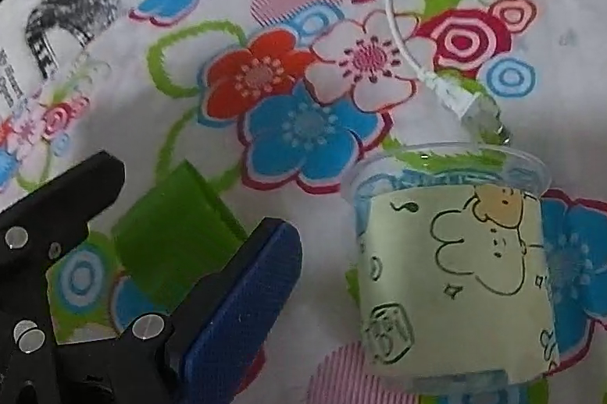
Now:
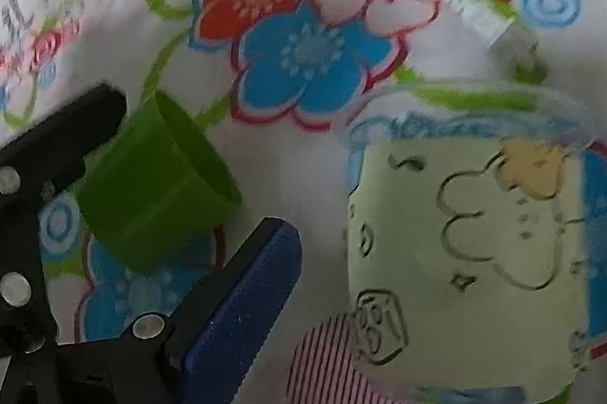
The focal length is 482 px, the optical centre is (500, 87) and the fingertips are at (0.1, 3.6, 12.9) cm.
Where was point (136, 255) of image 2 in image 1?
[163, 299]
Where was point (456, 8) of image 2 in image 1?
[430, 86]
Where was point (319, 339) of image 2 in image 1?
[332, 366]
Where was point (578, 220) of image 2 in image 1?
[539, 245]
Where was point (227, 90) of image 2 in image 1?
[237, 161]
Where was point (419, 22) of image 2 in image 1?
[400, 99]
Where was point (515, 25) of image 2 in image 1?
[481, 98]
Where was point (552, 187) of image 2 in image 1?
[516, 219]
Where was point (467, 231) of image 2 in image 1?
[453, 253]
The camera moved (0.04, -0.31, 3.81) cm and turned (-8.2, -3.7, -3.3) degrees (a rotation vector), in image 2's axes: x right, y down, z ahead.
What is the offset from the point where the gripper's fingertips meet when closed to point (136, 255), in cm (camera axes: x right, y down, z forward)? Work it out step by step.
Same point in image 1: (163, 299)
Lens distortion: too large to triangulate
Estimated depth ≈ 12.0 cm
Right of the camera ≈ -12.2 cm
Down from the camera ≈ 5.6 cm
Offset = (right, down, depth) - fingertips = (-12.2, 5.6, 12.0) - (0.1, 3.6, 12.9) = (-12.3, 2.0, -0.9) cm
Between the fingers? no
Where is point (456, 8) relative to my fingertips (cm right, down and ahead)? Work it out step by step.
Same point in image 1: (430, 86)
Lens distortion: small
With the camera's turn undone = (430, 86) rotated by (8.2, 3.7, 3.3) degrees = (463, 14)
Disparity in x = 463 - 456 = 7 px, too small to triangulate
Estimated depth ≈ 19.8 cm
Right of the camera = (x - centre x) × depth / focal length = (456 - 500) × 19.8 / 482 = -1.8 cm
Down from the camera = (y - centre y) × depth / focal length = (8 - 87) × 19.8 / 482 = -3.2 cm
Offset = (right, down, depth) - fingertips = (-1.8, -3.2, 19.8) - (0.1, 3.6, 12.9) = (-1.9, -6.8, 6.9) cm
Between the fingers? no
